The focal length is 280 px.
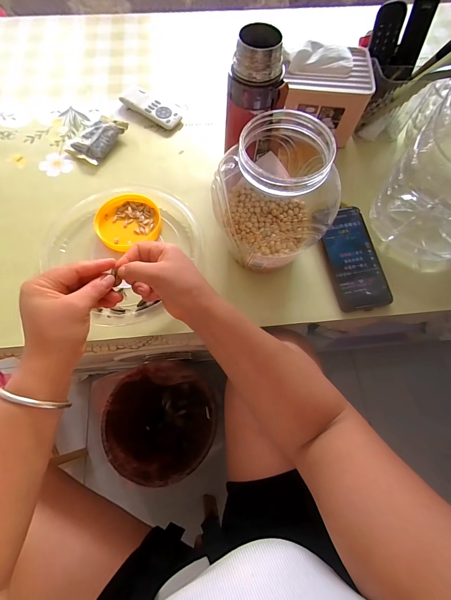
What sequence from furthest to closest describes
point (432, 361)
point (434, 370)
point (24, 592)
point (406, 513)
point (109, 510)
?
point (434, 370), point (432, 361), point (109, 510), point (24, 592), point (406, 513)

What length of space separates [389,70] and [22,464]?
754mm

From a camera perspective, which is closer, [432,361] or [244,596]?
[244,596]

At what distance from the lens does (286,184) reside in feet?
0.874

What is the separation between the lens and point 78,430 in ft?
2.583

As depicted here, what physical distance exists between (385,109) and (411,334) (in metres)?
0.596

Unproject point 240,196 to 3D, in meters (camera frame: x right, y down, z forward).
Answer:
(0.021, -0.148, 0.406)

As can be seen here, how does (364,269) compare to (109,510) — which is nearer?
(364,269)

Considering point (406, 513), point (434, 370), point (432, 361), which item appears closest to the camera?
point (406, 513)

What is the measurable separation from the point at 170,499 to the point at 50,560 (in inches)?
17.79

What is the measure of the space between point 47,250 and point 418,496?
1.718 ft

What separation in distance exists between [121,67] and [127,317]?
1.806 ft

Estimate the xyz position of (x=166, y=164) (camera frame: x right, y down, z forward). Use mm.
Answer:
(-105, -243, 510)

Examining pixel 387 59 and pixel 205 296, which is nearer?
pixel 205 296

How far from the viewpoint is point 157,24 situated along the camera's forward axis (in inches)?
26.58

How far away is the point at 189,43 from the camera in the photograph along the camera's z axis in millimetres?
662

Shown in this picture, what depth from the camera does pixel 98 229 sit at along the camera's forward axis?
43.7 centimetres

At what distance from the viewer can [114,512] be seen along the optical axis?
1.564 ft

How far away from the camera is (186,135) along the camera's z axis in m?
0.533

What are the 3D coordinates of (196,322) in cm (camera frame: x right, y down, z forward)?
(-3.3, 2.6, 32.5)

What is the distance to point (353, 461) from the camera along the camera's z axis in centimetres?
27.4

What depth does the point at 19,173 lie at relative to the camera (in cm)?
49.2

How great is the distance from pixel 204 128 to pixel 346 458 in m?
0.569
